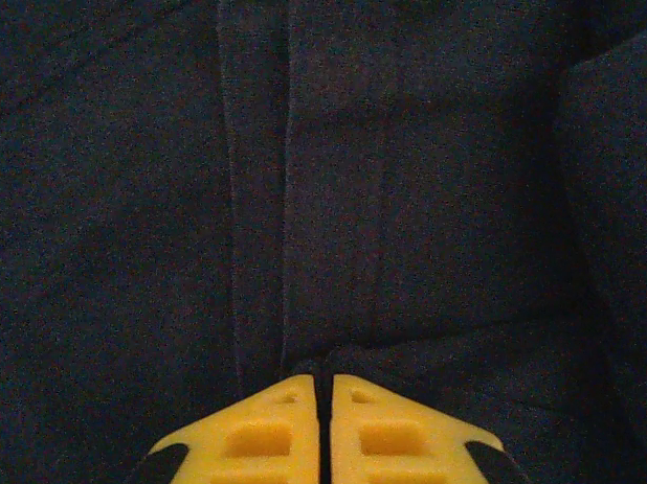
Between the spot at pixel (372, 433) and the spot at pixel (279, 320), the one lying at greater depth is the spot at pixel (279, 320).
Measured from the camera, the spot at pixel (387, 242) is 0.105 m away.
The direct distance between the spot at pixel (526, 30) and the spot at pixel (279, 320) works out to 0.096 m.
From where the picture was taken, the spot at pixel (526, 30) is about 0.102 m away.
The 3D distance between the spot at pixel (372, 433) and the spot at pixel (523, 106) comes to 0.087 m.
